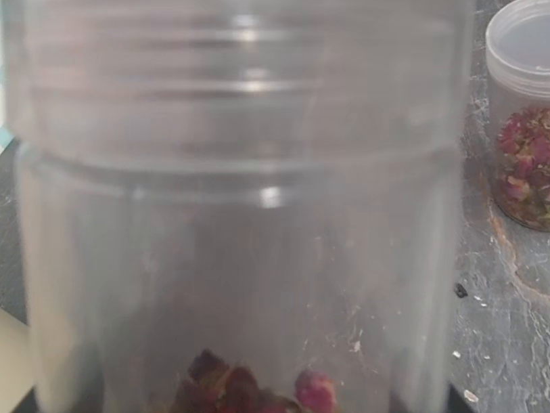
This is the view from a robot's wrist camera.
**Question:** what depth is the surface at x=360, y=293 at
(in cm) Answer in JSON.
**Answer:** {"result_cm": 10.0}

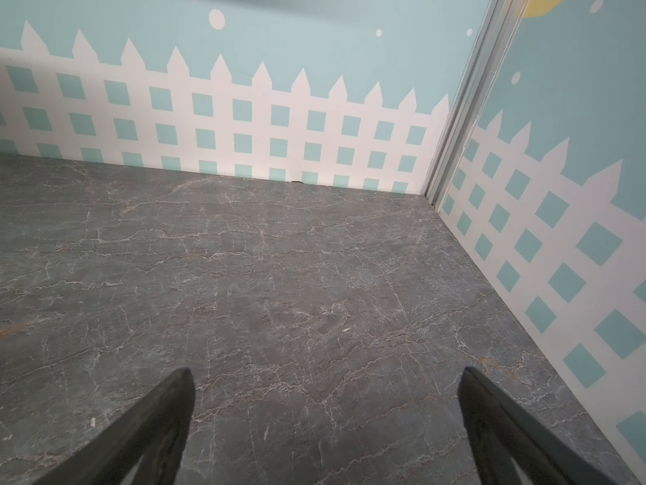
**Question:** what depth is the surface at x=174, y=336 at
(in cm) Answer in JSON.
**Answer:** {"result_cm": 22.2}

